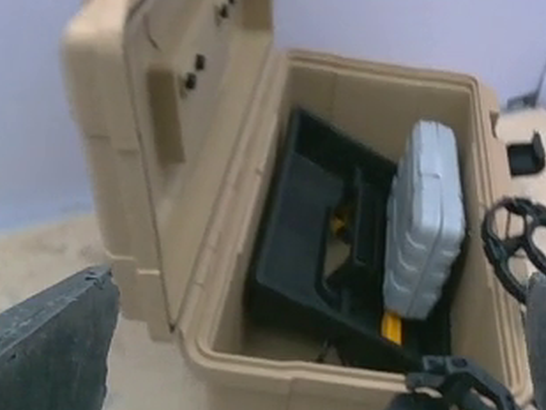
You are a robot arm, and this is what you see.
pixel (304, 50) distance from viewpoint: 89.7 cm.
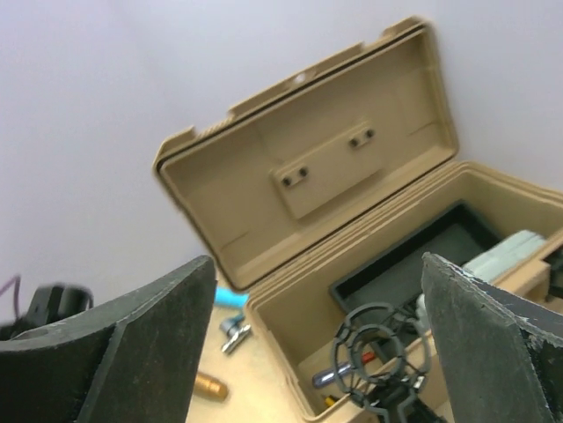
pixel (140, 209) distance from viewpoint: 93.0 cm.
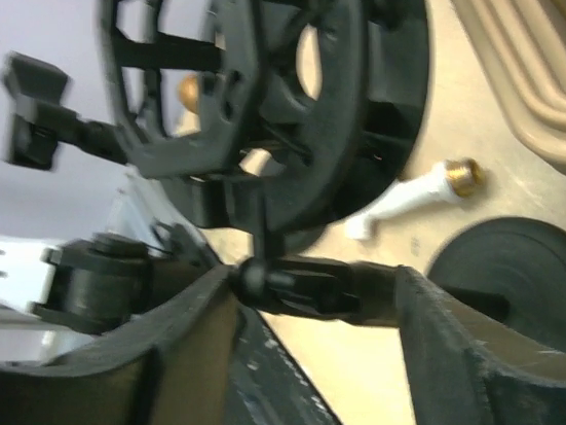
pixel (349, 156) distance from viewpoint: 10.1 cm.
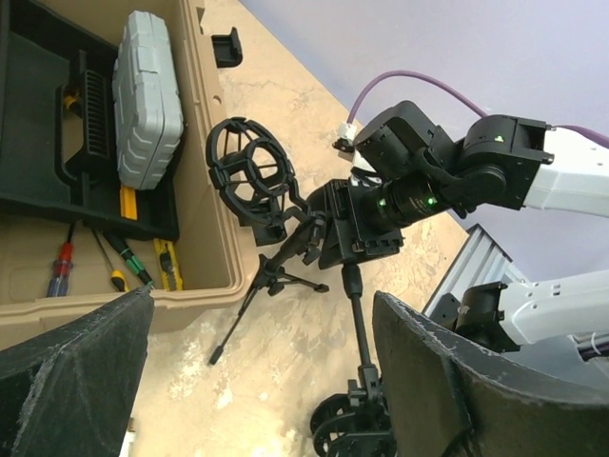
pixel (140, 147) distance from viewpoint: 42.4 cm.
